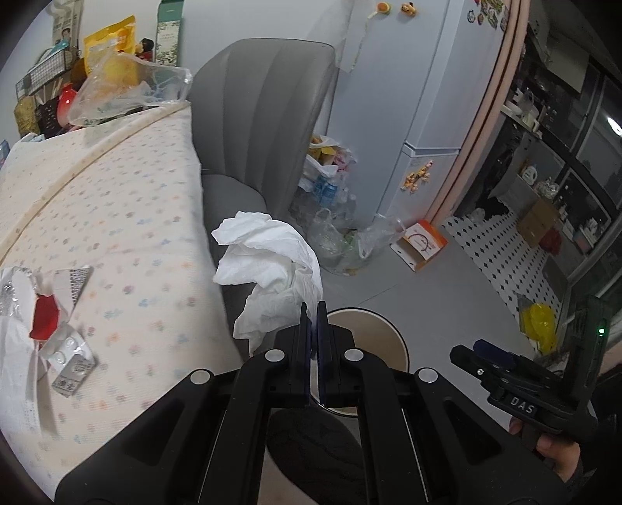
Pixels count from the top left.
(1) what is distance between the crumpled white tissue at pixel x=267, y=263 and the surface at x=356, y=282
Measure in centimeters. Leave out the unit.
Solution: 96.8
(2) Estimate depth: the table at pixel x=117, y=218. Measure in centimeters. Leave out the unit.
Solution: 17.8
